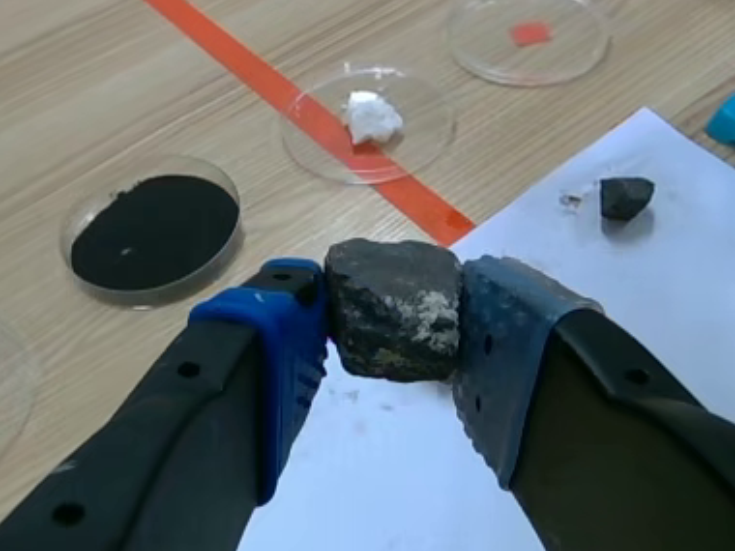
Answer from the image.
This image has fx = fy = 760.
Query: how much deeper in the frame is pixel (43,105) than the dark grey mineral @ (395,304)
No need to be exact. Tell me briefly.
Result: 299 mm farther.
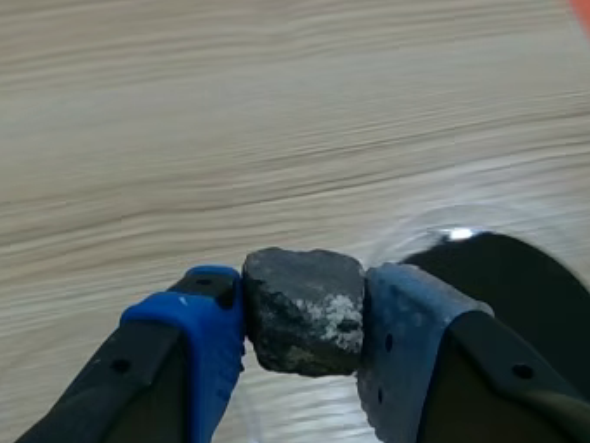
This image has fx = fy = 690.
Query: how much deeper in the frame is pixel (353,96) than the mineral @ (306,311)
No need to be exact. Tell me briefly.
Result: 153 mm farther.
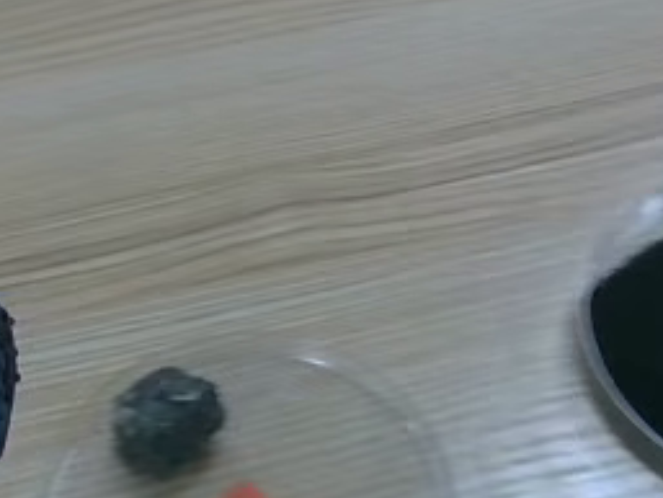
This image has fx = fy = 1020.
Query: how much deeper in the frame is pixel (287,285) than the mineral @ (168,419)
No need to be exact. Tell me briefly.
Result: 45 mm farther.
